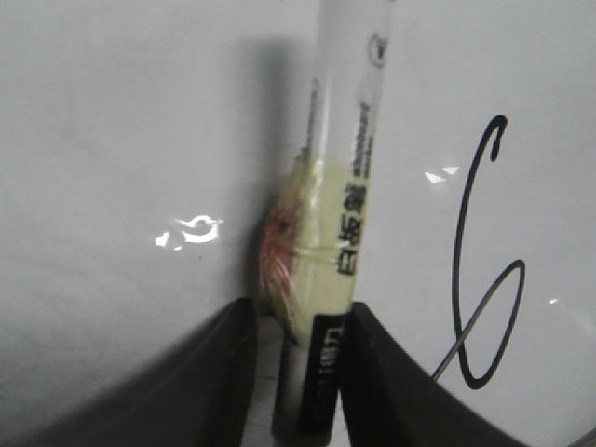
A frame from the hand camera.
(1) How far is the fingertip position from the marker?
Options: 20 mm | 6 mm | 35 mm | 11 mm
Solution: 35 mm
